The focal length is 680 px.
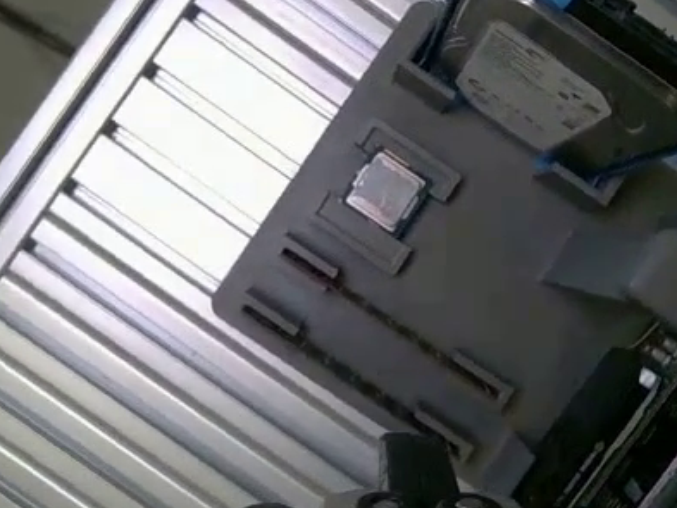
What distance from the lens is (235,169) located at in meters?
0.38

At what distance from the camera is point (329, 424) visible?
0.38 metres

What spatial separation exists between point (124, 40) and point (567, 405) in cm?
30.9

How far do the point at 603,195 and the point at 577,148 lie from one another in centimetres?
3.1

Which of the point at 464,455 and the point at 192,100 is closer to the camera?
the point at 464,455

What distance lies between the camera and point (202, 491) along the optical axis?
1.255 feet

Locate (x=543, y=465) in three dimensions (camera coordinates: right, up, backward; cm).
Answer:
(10.0, -10.3, -32.7)

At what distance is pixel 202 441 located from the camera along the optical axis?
0.38 meters

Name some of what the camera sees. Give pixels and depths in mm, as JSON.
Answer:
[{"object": "fixture", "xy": [502, 272], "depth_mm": 367}]

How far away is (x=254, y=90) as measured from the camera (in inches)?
14.76

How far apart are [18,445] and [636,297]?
333 mm

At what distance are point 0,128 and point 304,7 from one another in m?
0.85

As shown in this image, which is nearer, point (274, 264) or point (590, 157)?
point (590, 157)

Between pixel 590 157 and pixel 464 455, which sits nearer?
pixel 590 157

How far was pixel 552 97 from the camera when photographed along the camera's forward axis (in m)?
0.28

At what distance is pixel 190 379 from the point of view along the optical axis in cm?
38.1

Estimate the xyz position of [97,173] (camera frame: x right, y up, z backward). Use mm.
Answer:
(-132, 45, -378)

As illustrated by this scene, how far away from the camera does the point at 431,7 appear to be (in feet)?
1.20
